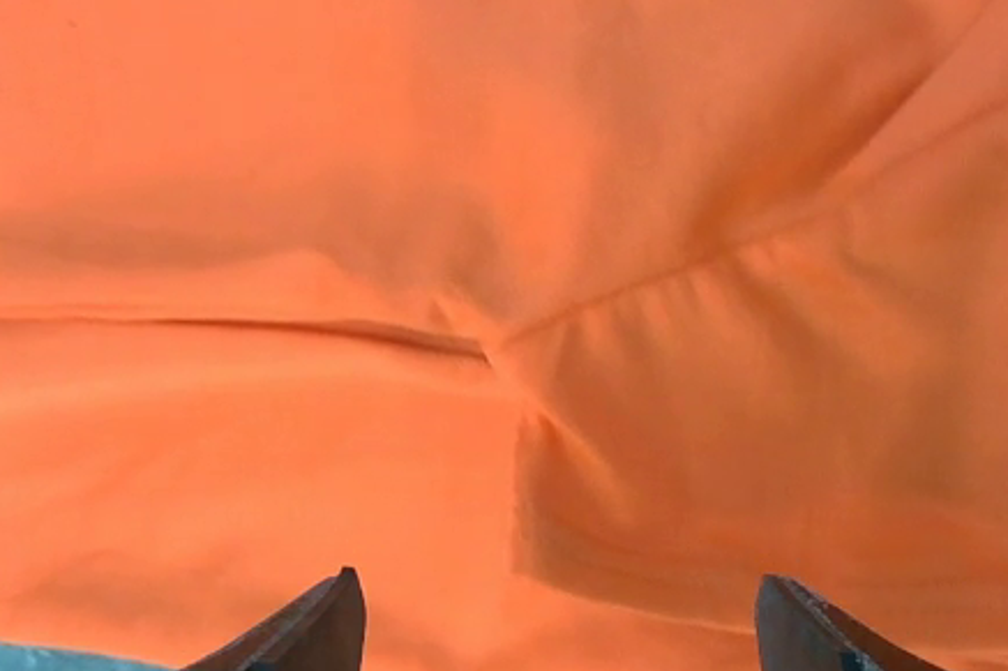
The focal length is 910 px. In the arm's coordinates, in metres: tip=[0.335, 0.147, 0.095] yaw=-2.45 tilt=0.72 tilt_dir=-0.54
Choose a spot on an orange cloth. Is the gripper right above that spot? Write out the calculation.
Orange cloth: pixel (570, 275)
Spot straight below the gripper: (615, 536)
Offset right in the picture ≈ -0.012 m
Offset up in the picture ≈ 0.053 m
Picture right, in the arm's axes = (cos(yaw), sin(yaw)) = (cos(-2.45), sin(-2.45)) = (-0.770, -0.638)
Picture up, in the arm's axes = (-sin(yaw), cos(yaw)) = (0.638, -0.770)
Move = offset right × picture right + offset up × picture up = -0.012 × (-0.770, -0.638) + 0.053 × (0.638, -0.770) = (0.043, -0.033) m
New position = tip + move = (0.335, 0.147) + (0.043, -0.033) = (0.378, 0.114) m
Length of the move = √(0.043² + (-0.033)²) = 0.054 m
Lined up (within 0.02 m)? 0.054 ≥ 0.02, so no
